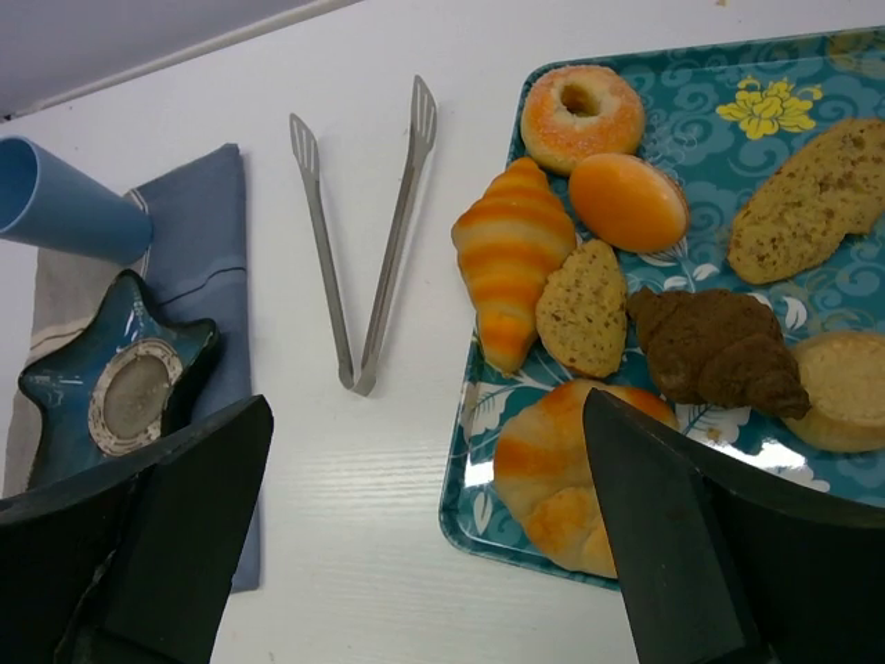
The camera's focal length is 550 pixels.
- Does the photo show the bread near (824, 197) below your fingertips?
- No.
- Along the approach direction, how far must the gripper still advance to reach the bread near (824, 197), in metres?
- 0.180 metres.
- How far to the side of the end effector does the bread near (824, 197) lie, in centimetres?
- Right: 22.6 centimetres.
